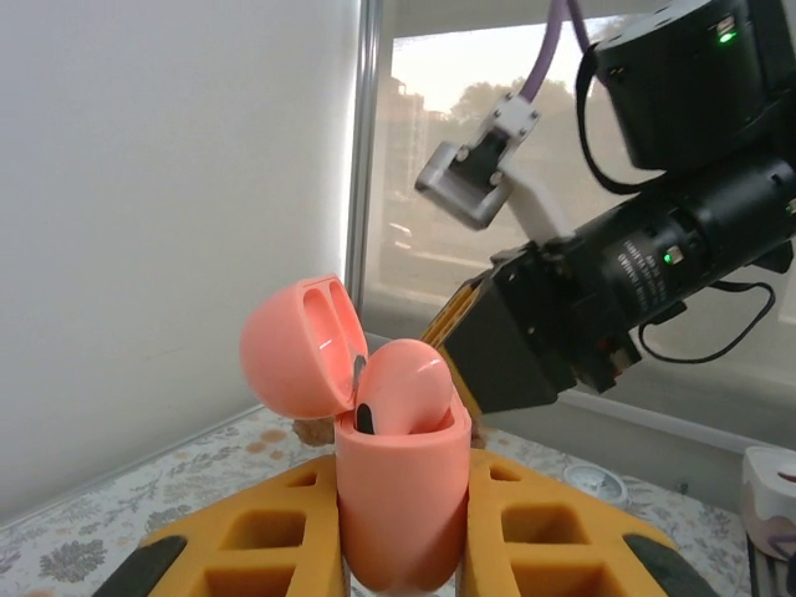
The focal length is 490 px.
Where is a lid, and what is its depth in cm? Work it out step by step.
Pixel: (302, 341)
Edges: (287, 288), (319, 417)
Size in pixels = √((319 - 287)² + (417 - 288)²) = 133 px
Real size ≈ 2.1 cm
Depth = focal length × real size / size in pixels = 490 × 2.1 / 133 = 7.7 cm
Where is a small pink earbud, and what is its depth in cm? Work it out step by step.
Pixel: (404, 392)
Edges: (358, 387), (453, 387)
Size in pixels = 453 - 358 = 95 px
Real size ≈ 1.5 cm
Depth = focal length × real size / size in pixels = 490 × 1.5 / 95 = 7.7 cm
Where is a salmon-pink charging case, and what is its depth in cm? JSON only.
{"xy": [402, 484], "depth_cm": 6.8}
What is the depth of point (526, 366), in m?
0.214
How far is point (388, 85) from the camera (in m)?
0.945
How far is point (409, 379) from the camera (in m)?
0.074
